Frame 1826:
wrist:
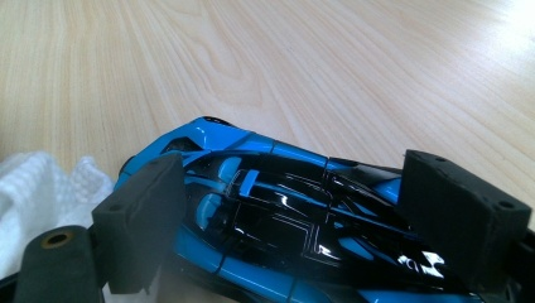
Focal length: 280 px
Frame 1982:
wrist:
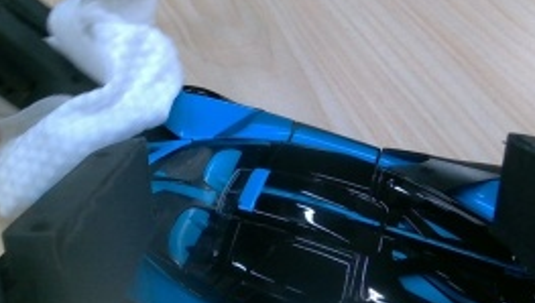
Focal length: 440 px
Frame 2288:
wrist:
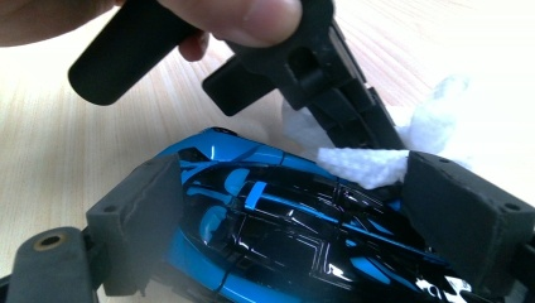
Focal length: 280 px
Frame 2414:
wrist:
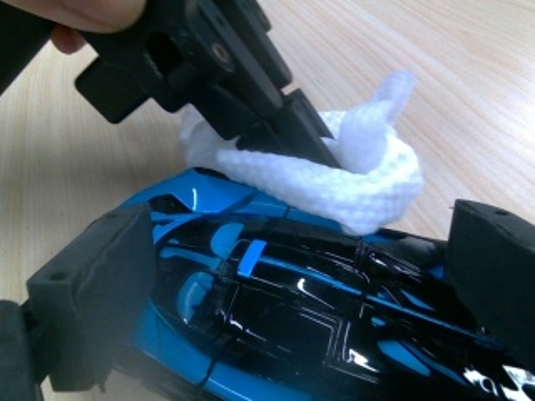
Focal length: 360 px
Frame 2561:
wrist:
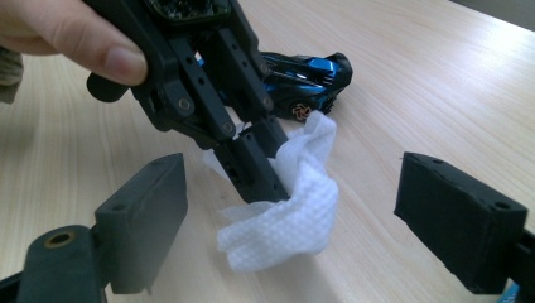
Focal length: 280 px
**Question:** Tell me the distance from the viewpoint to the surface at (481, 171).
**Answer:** 7.8 inches

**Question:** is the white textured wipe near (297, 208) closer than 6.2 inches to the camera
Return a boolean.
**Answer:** True

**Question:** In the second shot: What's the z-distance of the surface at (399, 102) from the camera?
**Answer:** 6.3 inches

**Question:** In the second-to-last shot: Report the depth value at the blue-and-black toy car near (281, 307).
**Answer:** 3.1 inches

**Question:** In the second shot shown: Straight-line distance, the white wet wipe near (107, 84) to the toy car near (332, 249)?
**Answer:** 2.8 inches

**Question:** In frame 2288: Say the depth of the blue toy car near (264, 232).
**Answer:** 3.5 inches

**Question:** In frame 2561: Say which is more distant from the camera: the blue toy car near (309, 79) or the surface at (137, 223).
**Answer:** The blue toy car near (309, 79)

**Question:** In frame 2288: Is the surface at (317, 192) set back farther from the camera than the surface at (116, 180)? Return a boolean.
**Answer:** False

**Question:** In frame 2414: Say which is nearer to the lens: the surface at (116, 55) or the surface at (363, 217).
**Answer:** The surface at (116, 55)

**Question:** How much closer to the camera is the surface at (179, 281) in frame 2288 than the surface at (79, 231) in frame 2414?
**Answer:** 2.3 inches

